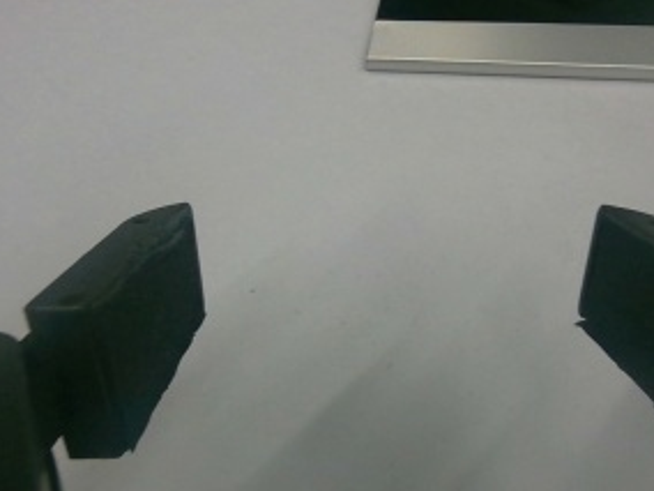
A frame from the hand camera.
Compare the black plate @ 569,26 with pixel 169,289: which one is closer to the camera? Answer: pixel 169,289
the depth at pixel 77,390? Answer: ~0.070 m
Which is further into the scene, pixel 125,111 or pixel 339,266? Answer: pixel 125,111
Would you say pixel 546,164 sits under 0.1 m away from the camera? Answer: no
